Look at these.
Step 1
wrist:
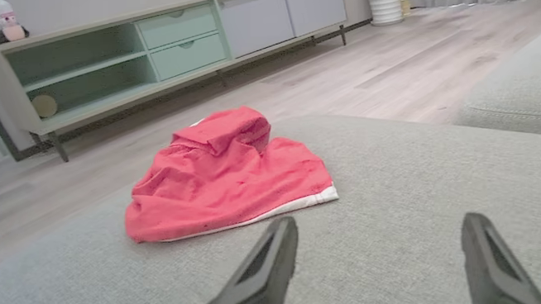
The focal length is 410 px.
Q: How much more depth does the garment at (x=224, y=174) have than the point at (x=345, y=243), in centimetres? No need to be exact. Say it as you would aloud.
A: Sixteen centimetres
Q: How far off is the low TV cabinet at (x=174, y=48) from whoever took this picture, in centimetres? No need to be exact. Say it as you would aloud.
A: Two hundred twenty-eight centimetres
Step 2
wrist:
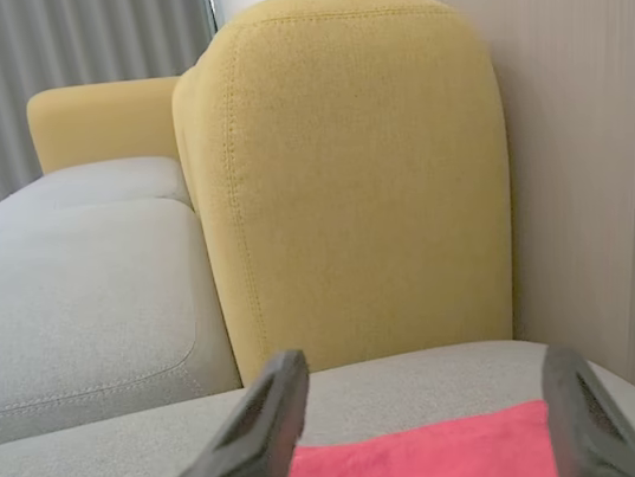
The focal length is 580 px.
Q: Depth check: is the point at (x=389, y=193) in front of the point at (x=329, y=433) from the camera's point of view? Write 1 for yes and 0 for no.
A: 0
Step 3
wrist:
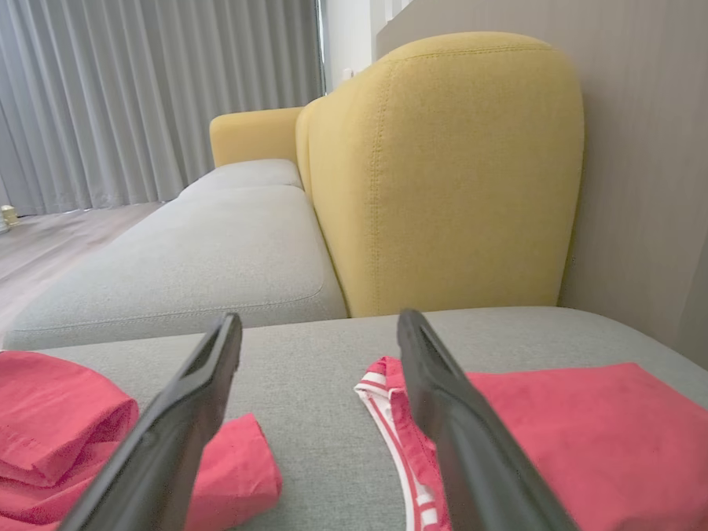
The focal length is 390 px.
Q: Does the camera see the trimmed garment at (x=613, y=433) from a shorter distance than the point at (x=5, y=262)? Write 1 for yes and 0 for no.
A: 1
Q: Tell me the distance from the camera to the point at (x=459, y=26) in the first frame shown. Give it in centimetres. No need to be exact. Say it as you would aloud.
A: Two hundred eighty-one centimetres
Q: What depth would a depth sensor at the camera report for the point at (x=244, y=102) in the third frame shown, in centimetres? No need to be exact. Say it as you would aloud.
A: Three hundred forty-six centimetres
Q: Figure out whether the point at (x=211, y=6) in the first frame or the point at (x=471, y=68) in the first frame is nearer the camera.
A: The point at (x=471, y=68) in the first frame
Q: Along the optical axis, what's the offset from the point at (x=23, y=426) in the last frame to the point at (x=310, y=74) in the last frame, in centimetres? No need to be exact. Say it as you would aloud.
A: Three hundred twenty-eight centimetres
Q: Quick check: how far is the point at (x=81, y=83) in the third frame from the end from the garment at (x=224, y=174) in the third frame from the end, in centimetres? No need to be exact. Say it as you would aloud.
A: Two hundred three centimetres
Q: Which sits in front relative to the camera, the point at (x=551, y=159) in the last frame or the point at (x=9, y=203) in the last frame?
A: The point at (x=551, y=159) in the last frame
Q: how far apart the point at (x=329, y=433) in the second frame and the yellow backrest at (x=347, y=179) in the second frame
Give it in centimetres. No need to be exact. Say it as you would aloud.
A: Twenty-six centimetres
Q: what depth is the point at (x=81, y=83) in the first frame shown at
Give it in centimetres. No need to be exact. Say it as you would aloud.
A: Two hundred twenty-six centimetres
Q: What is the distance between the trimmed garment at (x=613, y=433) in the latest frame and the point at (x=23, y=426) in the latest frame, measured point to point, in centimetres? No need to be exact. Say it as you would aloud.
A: Thirty-six centimetres
